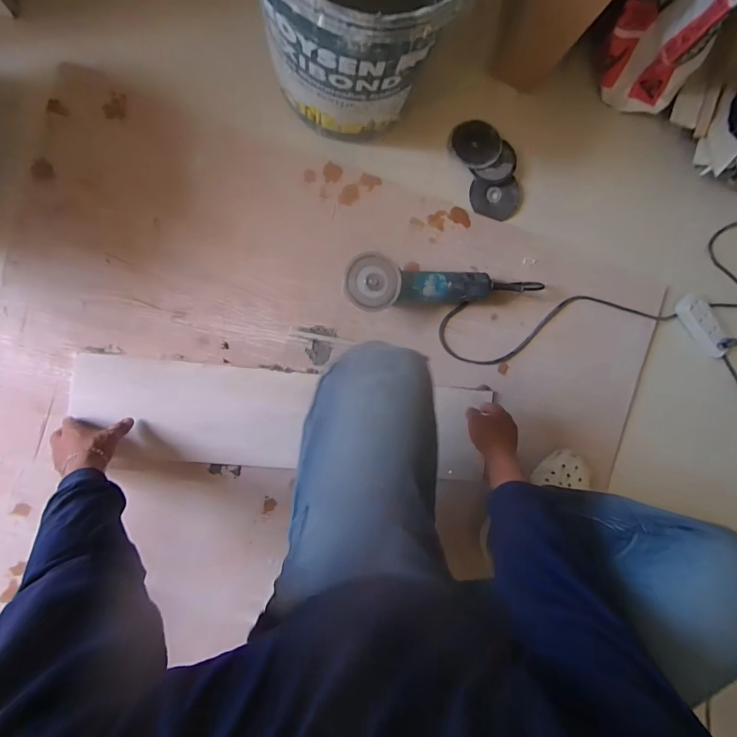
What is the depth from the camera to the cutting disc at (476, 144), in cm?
79.5
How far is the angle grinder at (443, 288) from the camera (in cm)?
74.2
